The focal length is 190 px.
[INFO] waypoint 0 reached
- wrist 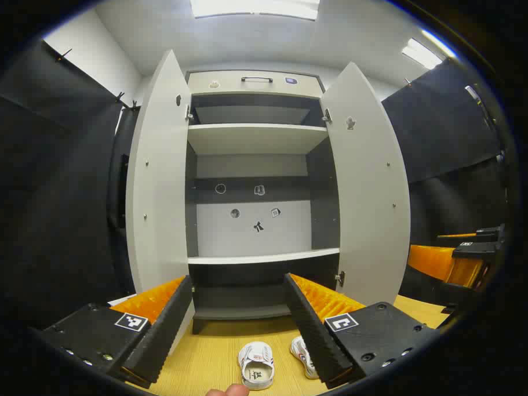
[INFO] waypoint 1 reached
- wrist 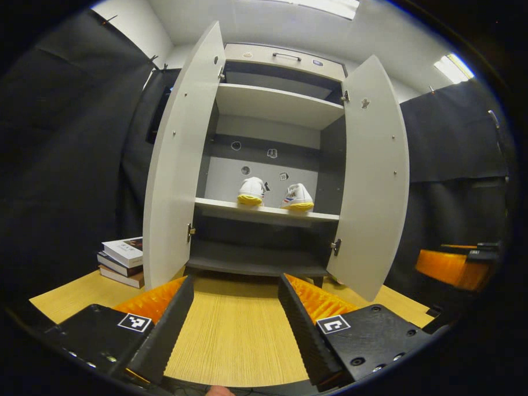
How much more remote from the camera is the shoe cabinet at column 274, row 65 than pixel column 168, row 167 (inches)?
Just about 9.8 inches.
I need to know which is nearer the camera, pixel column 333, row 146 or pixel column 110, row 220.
The closer one is pixel column 333, row 146.
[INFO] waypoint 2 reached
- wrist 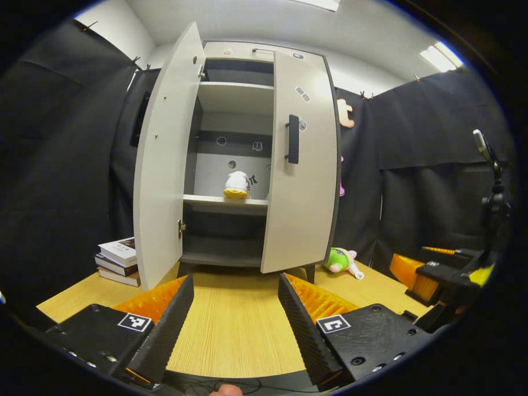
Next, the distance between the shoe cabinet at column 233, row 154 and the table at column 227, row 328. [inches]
Roughly 27.4 inches.
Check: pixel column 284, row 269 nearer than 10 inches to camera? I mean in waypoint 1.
no
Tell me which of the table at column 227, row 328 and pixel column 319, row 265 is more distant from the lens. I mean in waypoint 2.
Probably pixel column 319, row 265.
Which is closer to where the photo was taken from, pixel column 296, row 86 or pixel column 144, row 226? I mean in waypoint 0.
Looks like pixel column 144, row 226.
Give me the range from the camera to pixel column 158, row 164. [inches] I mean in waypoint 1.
9.7 inches from the camera.
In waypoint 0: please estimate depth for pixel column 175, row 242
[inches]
Close to 14.6 inches.
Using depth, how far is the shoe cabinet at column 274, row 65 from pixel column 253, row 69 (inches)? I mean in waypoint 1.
Around 3.6 inches.
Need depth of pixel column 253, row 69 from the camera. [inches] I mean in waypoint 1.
The depth is 22.4 inches.
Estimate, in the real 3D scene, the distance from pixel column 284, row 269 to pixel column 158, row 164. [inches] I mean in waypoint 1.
Somewhere around 18.5 inches.
